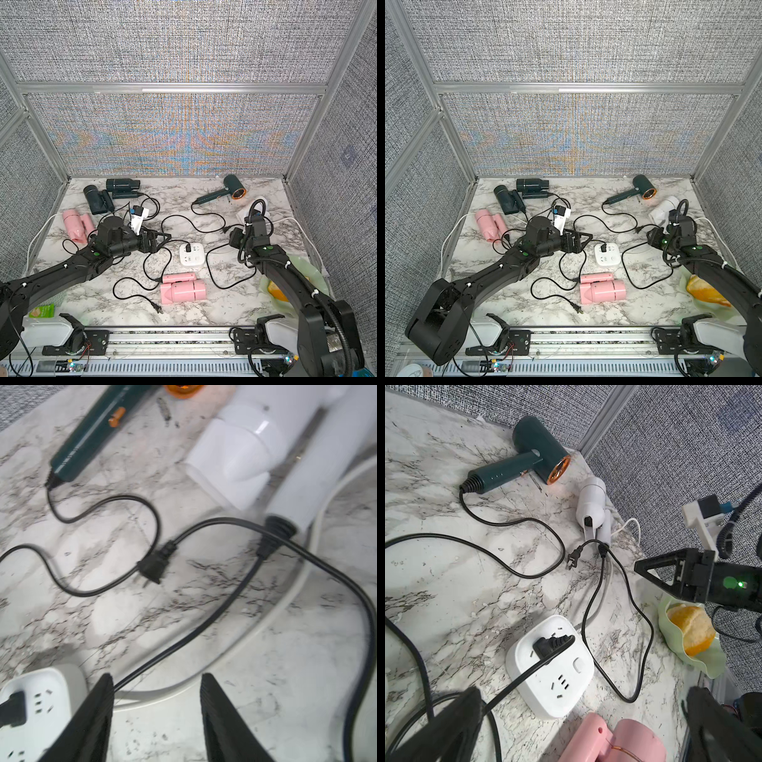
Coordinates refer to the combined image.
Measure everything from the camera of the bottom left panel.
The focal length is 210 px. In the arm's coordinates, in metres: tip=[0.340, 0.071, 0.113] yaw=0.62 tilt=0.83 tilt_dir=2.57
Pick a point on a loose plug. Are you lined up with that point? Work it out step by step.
Loose plug: at (154, 568)
Going straight down, the gripper lands at: (201, 663)
Gap right in the picture ≈ -0.038 m
Gap up in the picture ≈ 0.080 m
Picture right, in the arm's axes = (cos(yaw), sin(yaw)) = (cos(0.62), sin(0.62)) = (0.814, 0.581)
Picture up, in the arm's axes = (-sin(yaw), cos(yaw)) = (-0.581, 0.814)
Move = gap right × picture right + gap up × picture up = -0.038 × (0.814, 0.581) + 0.080 × (-0.581, 0.814) = (-0.077, 0.043) m
Goal = tip + move = (0.340, 0.071) + (-0.077, 0.043) = (0.263, 0.114) m
Distance to move = √((-0.077)² + 0.043²) = 0.088 m
Lined up (within 0.02 m)? 0.088 ≥ 0.02, so no
